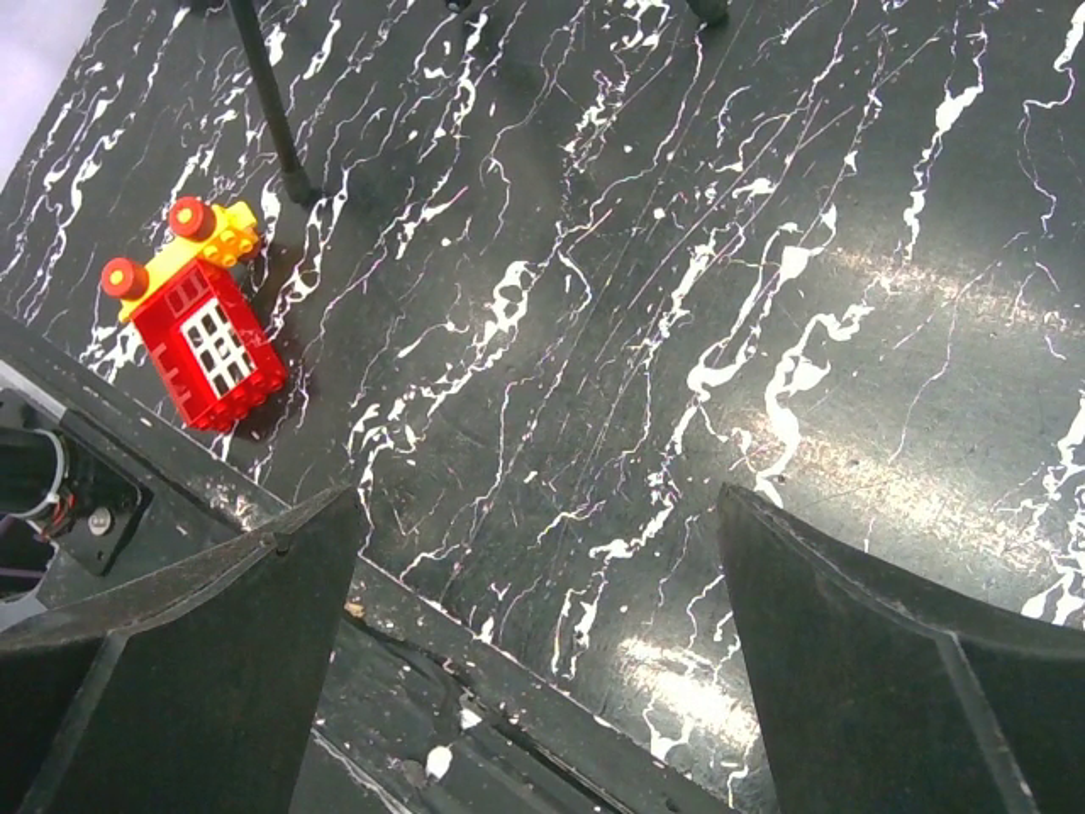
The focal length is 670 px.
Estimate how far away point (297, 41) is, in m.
0.51
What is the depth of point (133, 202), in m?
0.54
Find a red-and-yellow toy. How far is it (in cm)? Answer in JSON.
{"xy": [212, 355], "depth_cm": 46.5}
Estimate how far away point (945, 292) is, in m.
0.32
